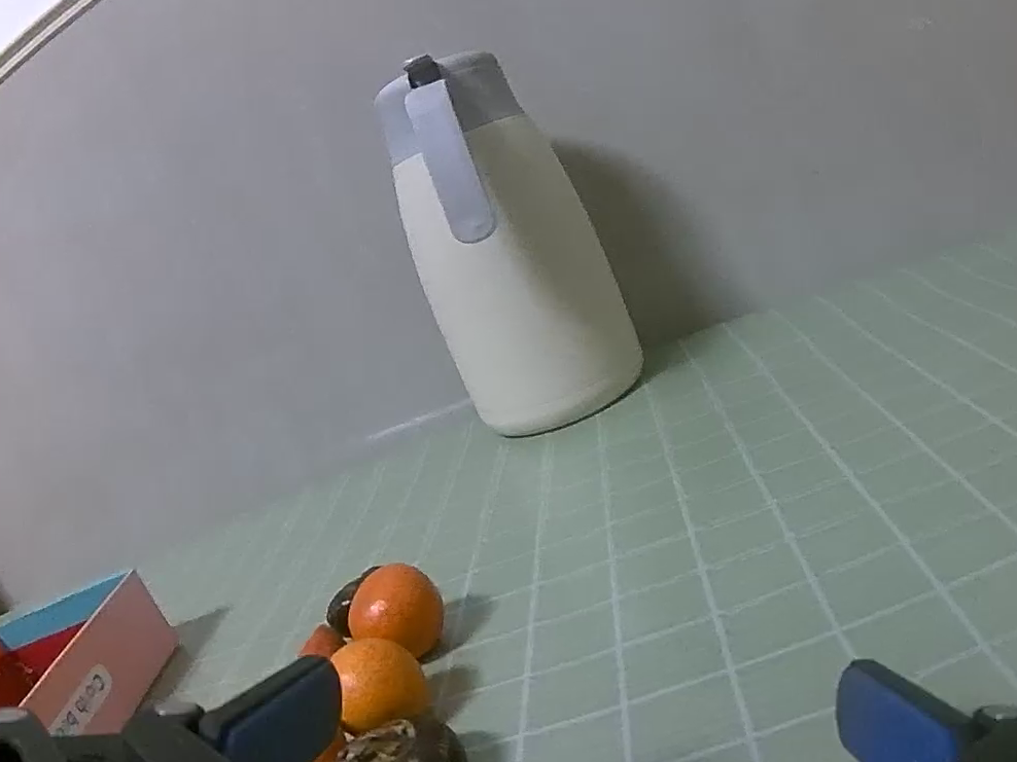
Of the white thermos jug and the orange located at (395,604), is the orange located at (395,604) the one that isn't nearer the camera?
no
In a camera frame with z pointing forward, is the z-offset from the white thermos jug to the orange located at (395,604) negative or positive?
negative
